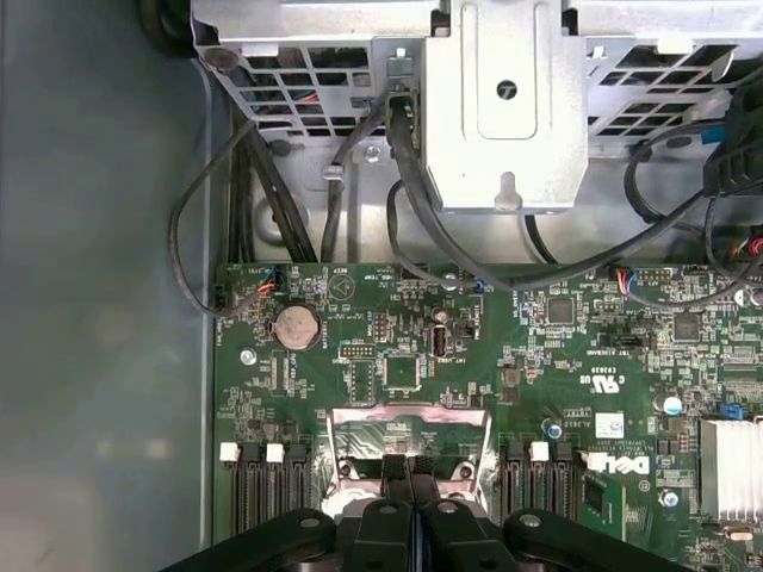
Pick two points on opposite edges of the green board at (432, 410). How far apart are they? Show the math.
Actual size ≈ 22.4 cm
Opposite edges: (216, 401), (697, 423)
Size in the image = √((697 - 216)² + (423 - 401)²) = 482 px
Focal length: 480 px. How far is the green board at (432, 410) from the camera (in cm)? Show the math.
Distance = focal length × actual size / size in the image = 480 × 22.4 / 482 = 22.3 cm
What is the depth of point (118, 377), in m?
0.149
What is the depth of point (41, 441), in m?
0.113
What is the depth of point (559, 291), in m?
0.220
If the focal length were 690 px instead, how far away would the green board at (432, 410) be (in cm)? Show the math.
Distance = focal length × actual size / size in the image = 690 × 22.4 / 482 = 32.1 cm
